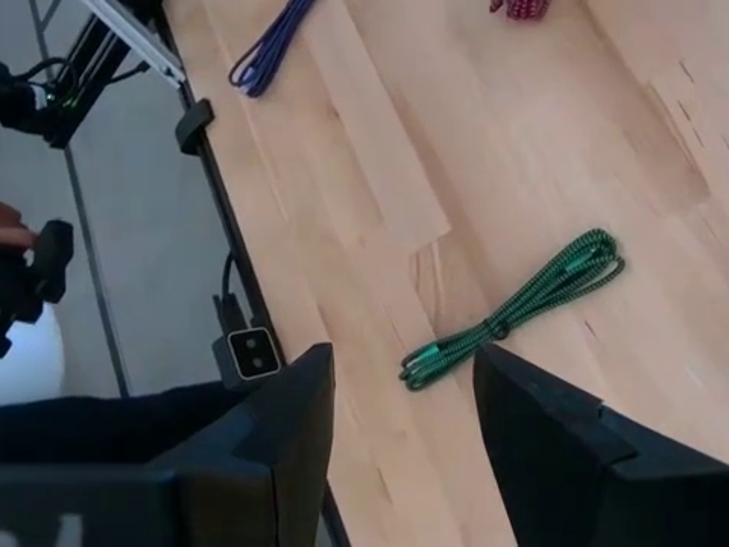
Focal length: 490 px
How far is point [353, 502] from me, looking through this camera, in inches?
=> Its depth is about 15.5 inches.
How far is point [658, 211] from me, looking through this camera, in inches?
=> Its depth is about 10.7 inches.
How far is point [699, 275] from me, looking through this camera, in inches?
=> Its depth is about 10.3 inches.
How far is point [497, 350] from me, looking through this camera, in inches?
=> Its depth is about 4.0 inches.
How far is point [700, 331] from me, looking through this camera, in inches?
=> Its depth is about 10.3 inches.
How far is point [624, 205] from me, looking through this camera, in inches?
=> Its depth is about 11.1 inches.
